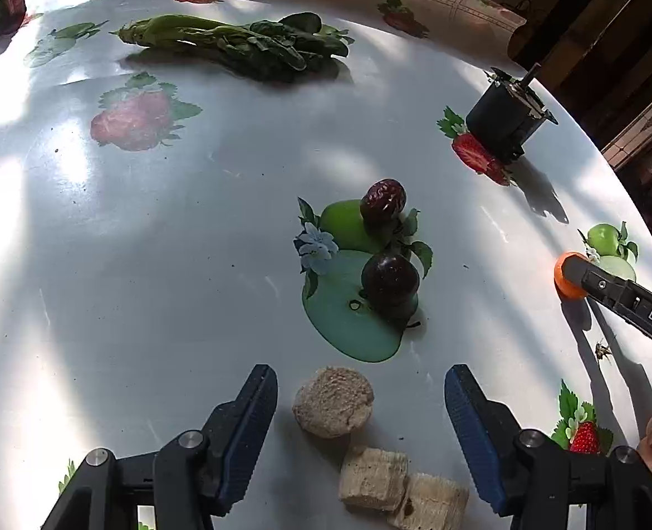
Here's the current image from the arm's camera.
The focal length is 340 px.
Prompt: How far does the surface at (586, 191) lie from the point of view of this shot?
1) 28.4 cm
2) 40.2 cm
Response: 1

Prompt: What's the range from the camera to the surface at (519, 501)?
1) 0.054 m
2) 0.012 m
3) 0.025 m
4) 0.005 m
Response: 1

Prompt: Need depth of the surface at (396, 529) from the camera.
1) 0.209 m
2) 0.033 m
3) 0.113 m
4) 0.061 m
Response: 3

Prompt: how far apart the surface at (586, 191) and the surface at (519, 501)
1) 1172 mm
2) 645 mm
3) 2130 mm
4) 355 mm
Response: 4

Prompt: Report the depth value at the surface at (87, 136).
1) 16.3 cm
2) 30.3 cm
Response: 1

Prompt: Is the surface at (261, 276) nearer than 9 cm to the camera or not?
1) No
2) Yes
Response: 1

